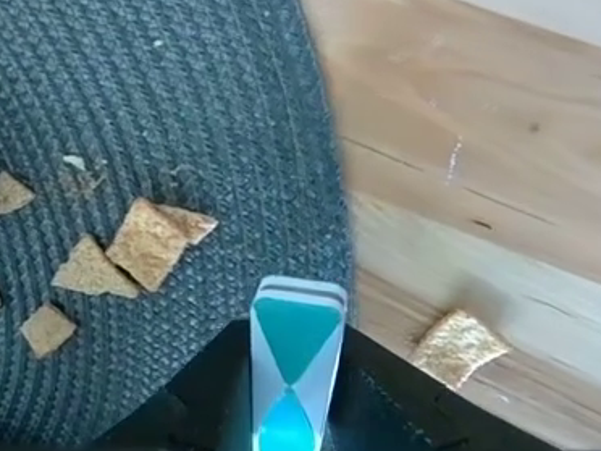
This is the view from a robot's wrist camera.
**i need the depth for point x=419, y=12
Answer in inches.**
4.4 inches

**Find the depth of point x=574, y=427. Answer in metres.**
0.133 metres

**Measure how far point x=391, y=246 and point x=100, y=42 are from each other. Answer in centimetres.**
8.2 centimetres

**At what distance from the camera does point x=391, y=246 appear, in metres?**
0.125 metres

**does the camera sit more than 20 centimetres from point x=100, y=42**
no

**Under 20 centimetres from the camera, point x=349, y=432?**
yes

